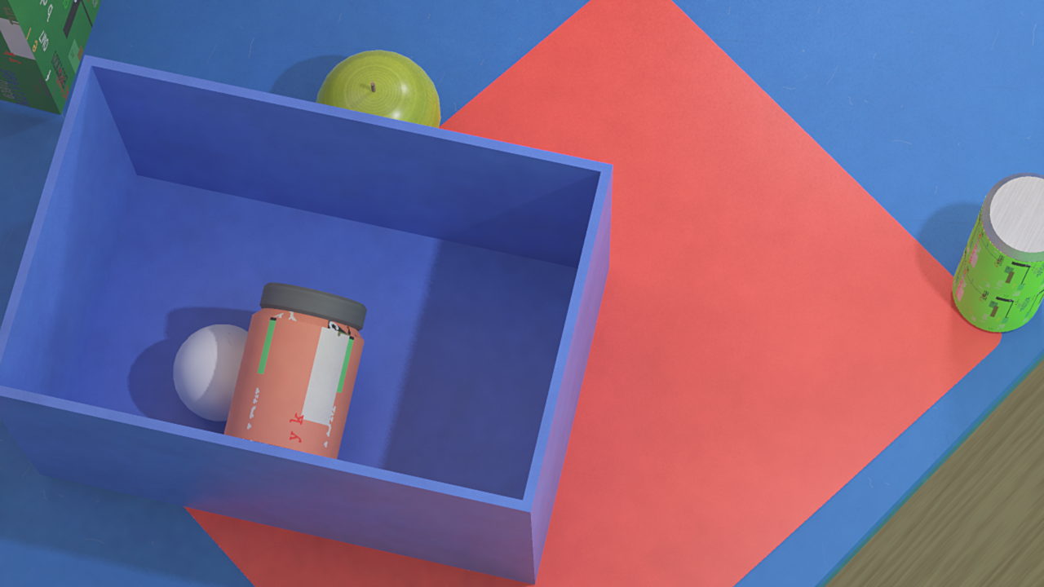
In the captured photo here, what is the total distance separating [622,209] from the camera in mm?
1672

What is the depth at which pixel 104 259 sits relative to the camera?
5.403 feet

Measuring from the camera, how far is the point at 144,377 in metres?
1.640

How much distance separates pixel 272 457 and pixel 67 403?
11.3cm

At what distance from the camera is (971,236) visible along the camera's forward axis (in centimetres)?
156.7

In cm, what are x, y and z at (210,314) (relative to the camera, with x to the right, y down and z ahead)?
(-18.7, 1.2, 165.2)

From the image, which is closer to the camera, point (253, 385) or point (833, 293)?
point (253, 385)

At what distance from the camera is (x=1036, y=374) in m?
2.423

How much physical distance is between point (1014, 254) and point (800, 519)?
0.208m

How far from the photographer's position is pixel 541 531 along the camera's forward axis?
5.109ft

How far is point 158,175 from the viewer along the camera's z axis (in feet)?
5.490

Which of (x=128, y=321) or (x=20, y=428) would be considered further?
(x=128, y=321)

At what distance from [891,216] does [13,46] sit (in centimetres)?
53.4

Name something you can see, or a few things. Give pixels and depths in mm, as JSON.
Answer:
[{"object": "can", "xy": [1004, 257], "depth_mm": 1524}]

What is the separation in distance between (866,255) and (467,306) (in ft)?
0.796

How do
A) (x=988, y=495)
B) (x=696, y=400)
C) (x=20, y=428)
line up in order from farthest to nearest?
(x=988, y=495)
(x=696, y=400)
(x=20, y=428)

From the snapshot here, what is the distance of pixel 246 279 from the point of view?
165.8 centimetres

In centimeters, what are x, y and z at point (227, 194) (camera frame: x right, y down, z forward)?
(-18.0, -6.0, 167.6)
